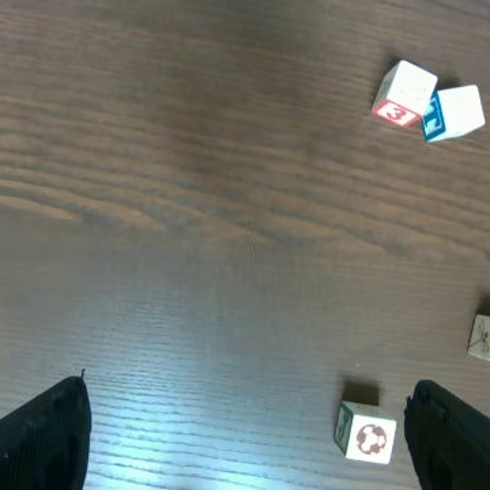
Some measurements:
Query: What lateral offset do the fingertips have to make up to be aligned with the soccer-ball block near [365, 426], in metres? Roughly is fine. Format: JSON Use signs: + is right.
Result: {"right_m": 0.08}
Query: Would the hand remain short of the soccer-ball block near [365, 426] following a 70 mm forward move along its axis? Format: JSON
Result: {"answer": true}
